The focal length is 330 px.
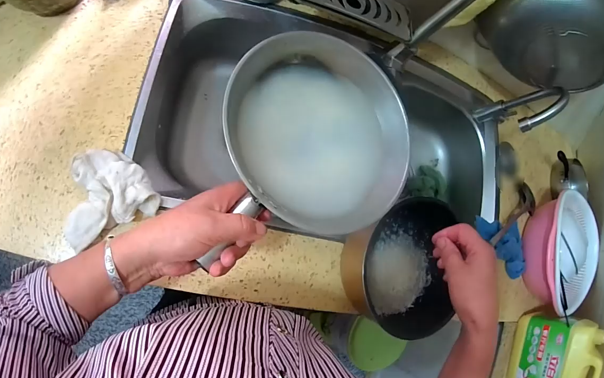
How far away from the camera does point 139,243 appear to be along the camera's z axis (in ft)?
0.87

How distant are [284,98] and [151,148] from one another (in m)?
0.22

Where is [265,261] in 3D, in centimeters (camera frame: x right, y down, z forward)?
(-5.2, 10.6, 47.2)

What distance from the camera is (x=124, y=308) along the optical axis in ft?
3.44

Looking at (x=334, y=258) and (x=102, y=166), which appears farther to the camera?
(x=334, y=258)

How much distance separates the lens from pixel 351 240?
19.26 inches

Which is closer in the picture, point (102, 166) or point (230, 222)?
point (230, 222)

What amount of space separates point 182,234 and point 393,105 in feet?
1.03

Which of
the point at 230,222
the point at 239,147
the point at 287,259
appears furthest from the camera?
the point at 287,259

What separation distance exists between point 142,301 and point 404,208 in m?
1.01

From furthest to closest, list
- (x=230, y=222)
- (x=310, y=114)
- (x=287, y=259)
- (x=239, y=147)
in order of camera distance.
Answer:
(x=287, y=259) > (x=310, y=114) > (x=239, y=147) > (x=230, y=222)

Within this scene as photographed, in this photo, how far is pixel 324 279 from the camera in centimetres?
49.9

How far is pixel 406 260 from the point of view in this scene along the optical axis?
1.675 feet

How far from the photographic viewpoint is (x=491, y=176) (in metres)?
0.67

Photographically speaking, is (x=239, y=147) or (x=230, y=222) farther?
(x=239, y=147)

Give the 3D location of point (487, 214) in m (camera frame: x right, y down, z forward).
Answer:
(0.427, 0.045, 0.658)

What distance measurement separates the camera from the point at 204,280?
0.44 meters

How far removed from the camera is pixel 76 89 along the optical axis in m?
0.41

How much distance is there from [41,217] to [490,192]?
2.871 feet

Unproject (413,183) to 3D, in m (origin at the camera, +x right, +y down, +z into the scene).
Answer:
(0.278, -0.017, 0.782)

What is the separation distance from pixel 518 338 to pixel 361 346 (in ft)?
1.69

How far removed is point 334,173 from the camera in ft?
1.32

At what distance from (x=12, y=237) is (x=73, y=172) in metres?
0.15
